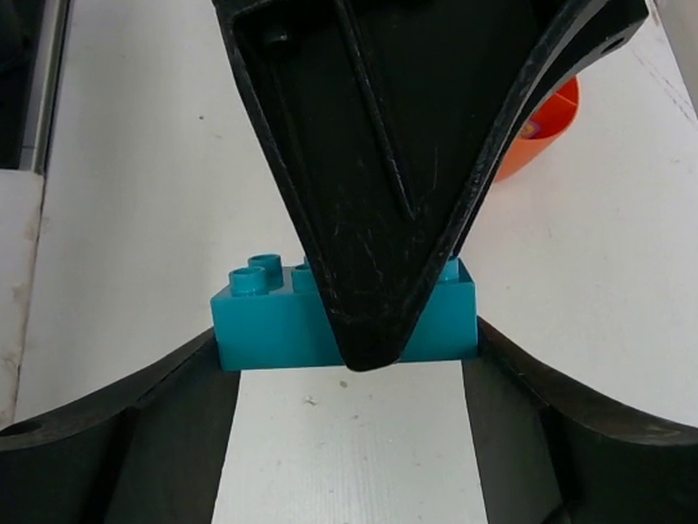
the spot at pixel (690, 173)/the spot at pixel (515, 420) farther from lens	spot at pixel (690, 173)
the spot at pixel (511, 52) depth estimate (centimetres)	10.0
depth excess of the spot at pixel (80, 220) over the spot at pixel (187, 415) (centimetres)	25.7
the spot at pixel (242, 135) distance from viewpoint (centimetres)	42.2
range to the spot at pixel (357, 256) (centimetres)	11.0
